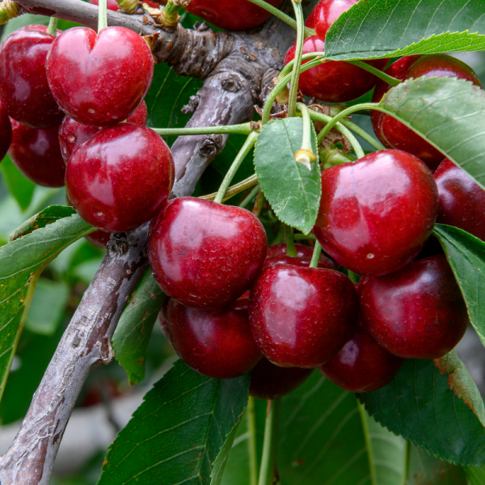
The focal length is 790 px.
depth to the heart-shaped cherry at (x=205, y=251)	0.169 meters
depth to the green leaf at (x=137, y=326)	0.205 meters
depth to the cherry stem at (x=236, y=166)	0.182 meters
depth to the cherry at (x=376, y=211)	0.158 meters
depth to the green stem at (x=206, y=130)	0.185 meters
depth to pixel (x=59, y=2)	0.184 meters
